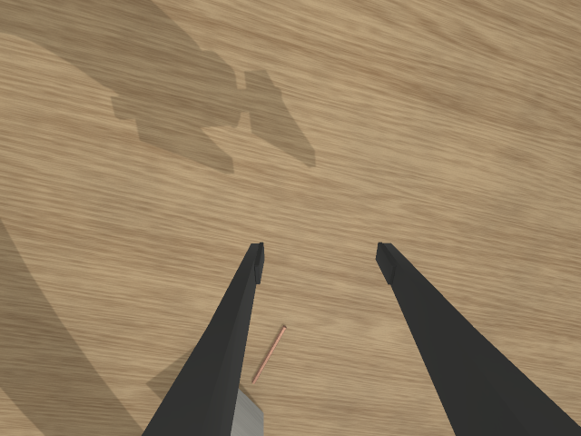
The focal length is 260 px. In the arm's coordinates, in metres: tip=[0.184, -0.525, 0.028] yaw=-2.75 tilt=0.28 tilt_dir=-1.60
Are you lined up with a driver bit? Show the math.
Driver bit: at (269, 354)
Going straight down, the gripper lands at: (299, 220)
Gap right in the picture ≈ -0.020 m
Gap up in the picture ≈ -0.091 m
Picture right, in the arm's axes = (cos(yaw), sin(yaw)) = (cos(-2.75), sin(-2.75)) = (-0.924, -0.382)
Picture up, in the arm's axes = (-sin(yaw), cos(yaw)) = (0.382, -0.924)
Move = gap right × picture right + gap up × picture up = -0.020 × (-0.924, -0.382) + (-0.091) × (0.382, -0.924) = (-0.016, 0.092) m
Goal = tip + move = (0.184, -0.525) + (-0.016, 0.092) = (0.168, -0.433) m
Length of the move = √((-0.016)² + 0.092²) = 0.093 m
Lined up (within 0.02 m)? 0.093 ≥ 0.02, so no
